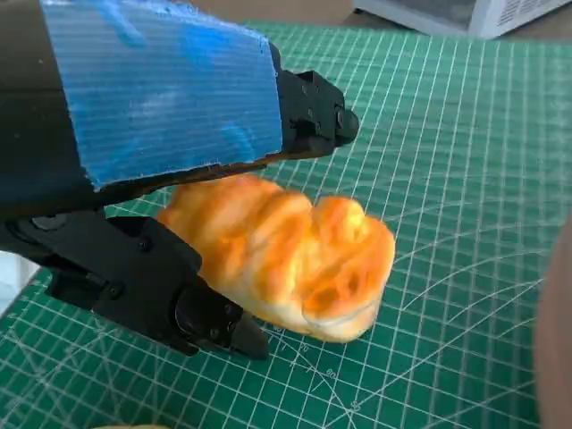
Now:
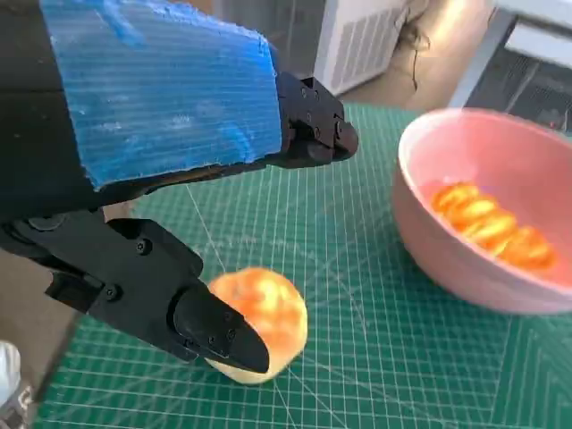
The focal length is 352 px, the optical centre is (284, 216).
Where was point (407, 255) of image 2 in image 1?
out of view
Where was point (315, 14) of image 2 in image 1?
out of view
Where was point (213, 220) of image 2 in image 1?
hidden
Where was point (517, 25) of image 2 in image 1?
out of view
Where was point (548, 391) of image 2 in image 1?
out of view
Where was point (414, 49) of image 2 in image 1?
out of view
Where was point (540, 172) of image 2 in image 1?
out of view
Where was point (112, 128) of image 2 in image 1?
on the gripper
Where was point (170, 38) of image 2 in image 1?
on the gripper
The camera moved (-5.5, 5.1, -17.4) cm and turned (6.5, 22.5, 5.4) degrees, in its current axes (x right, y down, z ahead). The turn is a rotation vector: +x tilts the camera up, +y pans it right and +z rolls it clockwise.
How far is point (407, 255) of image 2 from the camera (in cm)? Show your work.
Same point in image 1: out of view, so can't triangulate
Estimated depth ≈ 32.1 cm
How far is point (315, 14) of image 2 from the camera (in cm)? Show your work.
Same point in image 1: out of view, so can't triangulate
Estimated depth ≈ 129.4 cm
